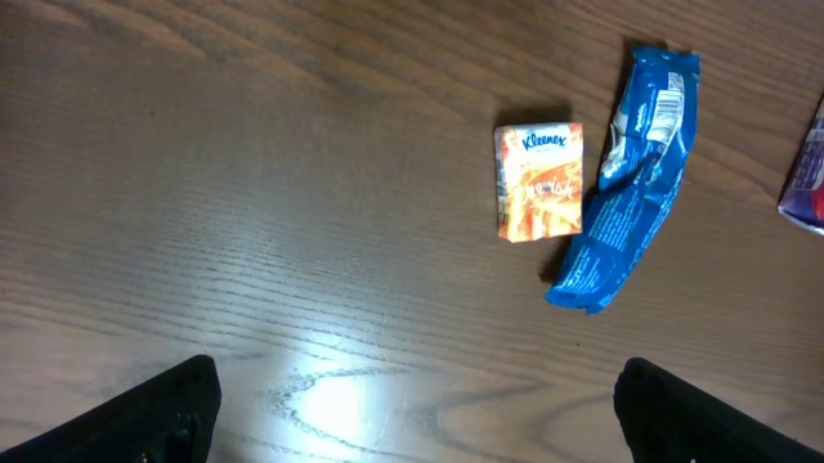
Fingertips to the orange pack: how far? (in m)
0.20 m
Check the distance from my fingertips to the long blue wrapper near (653, 124). (in m)
0.26 m
